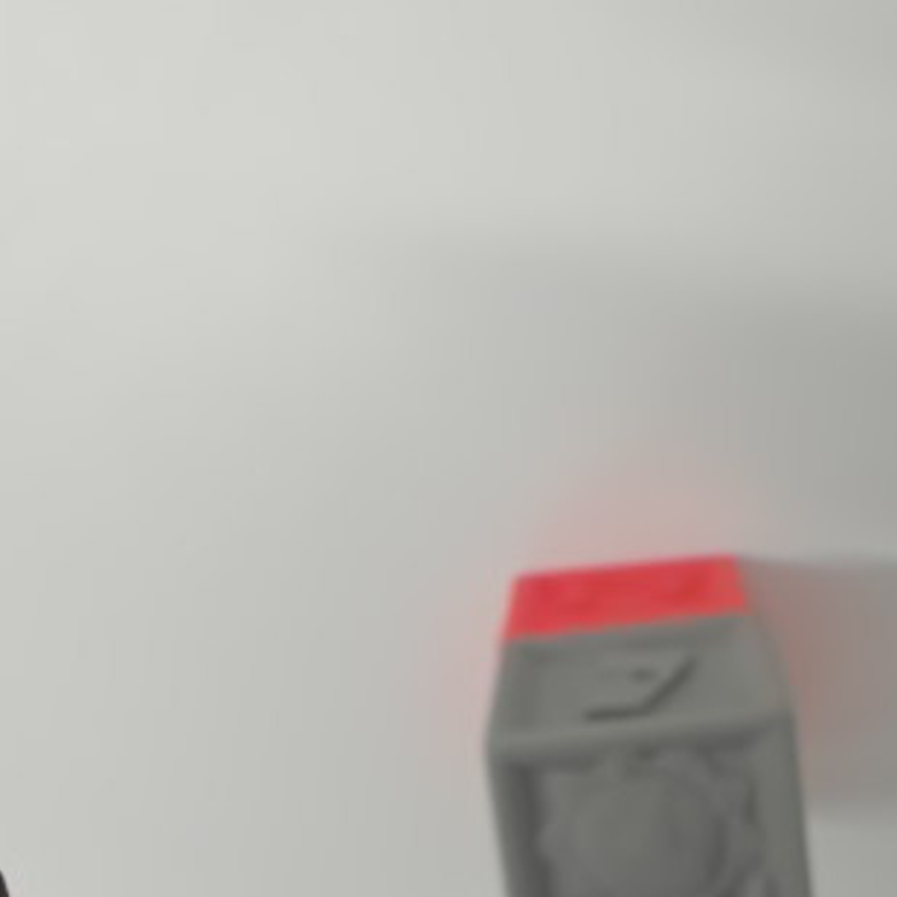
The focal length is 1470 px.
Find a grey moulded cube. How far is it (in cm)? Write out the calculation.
Position in the image: (645, 732)
Endpoints: (495, 798), (795, 765)
Apparent size = √((795 − 495)² + (798 − 765)²) = 302 px
True size ≈ 5.2 cm
Depth = focal length × true size ÷ apparent size = 1470 × 5.2 ÷ 302 = 25.3 cm
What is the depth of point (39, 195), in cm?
33.1
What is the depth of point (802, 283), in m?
0.337
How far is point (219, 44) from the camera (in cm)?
32.3
